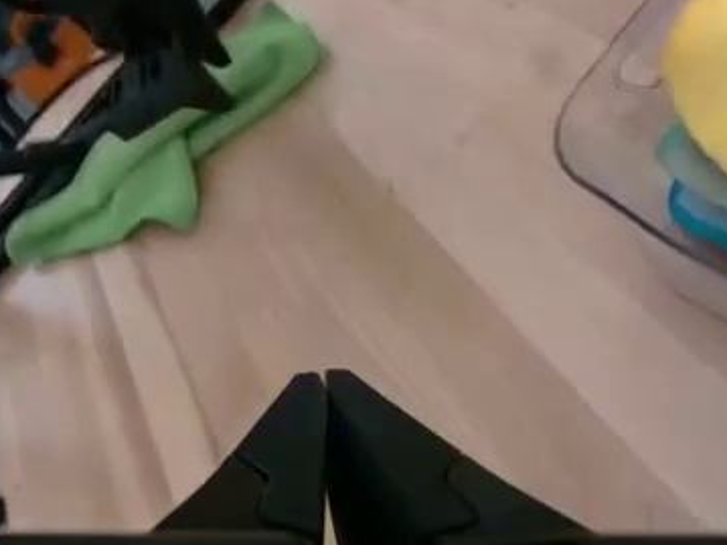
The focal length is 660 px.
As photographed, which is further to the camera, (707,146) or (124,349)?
(124,349)

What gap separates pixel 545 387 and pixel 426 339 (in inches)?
2.71

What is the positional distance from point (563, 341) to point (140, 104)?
0.855 ft

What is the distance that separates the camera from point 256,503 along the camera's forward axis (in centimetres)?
6.2

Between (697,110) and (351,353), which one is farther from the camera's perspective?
(351,353)

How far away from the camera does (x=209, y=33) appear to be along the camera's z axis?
0.45 meters

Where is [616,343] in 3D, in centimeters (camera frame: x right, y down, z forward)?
(11.3, 3.3, 32.1)

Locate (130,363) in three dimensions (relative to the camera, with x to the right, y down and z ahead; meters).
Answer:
(-0.182, 0.071, 0.489)

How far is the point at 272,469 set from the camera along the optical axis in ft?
0.23

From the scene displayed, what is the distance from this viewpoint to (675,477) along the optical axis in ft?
0.94

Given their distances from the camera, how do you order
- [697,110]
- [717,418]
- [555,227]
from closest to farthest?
[697,110]
[717,418]
[555,227]

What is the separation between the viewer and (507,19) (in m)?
0.43

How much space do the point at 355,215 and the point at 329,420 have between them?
35.1 cm

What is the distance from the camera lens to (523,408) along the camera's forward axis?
0.33 m

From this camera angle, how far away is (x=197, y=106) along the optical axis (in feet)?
1.45

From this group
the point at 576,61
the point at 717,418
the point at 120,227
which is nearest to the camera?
the point at 717,418

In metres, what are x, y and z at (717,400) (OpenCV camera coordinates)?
(0.142, 0.053, 0.293)

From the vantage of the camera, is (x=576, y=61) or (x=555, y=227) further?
(x=576, y=61)

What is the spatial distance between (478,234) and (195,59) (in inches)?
8.03

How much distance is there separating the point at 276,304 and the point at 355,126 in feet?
0.45

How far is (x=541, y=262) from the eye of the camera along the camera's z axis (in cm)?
35.6

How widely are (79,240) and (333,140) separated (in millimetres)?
273

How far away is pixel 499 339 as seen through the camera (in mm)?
349
